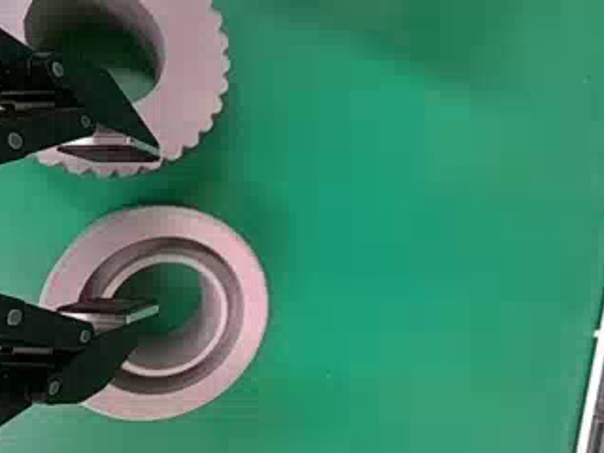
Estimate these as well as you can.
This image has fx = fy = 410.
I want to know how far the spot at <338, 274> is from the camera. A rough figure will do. 11in
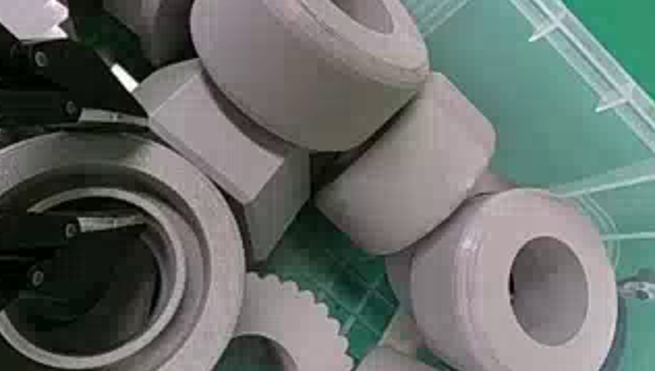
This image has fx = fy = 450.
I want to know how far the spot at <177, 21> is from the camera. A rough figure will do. 8in
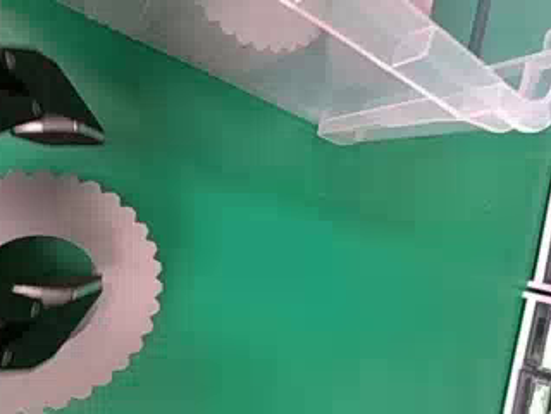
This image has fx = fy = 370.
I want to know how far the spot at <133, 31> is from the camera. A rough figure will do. 8in
